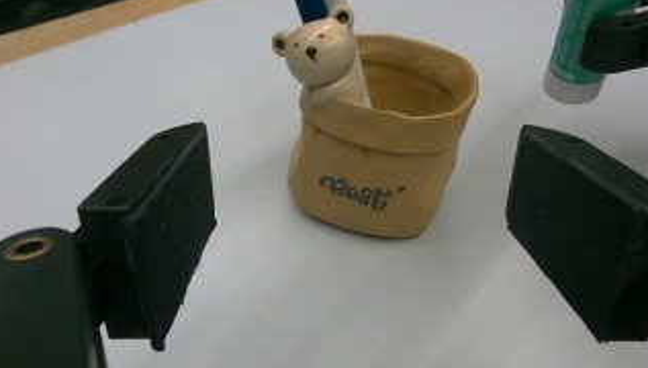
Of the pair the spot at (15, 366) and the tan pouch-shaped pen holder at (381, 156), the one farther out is the tan pouch-shaped pen holder at (381, 156).
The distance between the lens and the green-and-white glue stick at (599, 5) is 16 centimeters.
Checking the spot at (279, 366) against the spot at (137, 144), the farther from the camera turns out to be the spot at (137, 144).
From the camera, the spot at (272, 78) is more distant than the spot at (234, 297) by 13 centimeters.
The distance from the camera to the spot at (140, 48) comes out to 36 centimeters.
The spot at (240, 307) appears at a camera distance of 20 centimeters.
